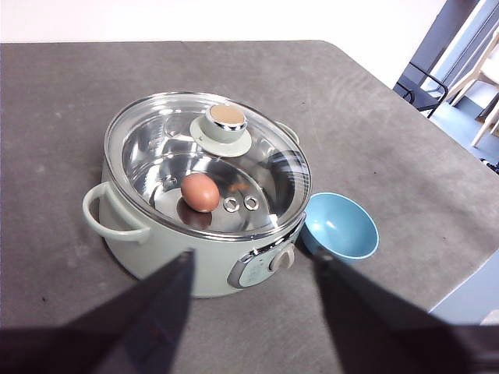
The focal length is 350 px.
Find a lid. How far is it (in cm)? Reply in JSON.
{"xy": [257, 167], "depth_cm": 52.0}
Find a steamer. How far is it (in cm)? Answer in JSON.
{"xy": [168, 249], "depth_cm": 35.0}
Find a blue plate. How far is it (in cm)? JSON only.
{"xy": [341, 227], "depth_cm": 55.9}
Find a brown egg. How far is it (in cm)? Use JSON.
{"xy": [200, 192], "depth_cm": 44.6}
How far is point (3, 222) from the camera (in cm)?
42.1
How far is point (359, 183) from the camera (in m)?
0.694
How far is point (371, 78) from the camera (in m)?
1.084
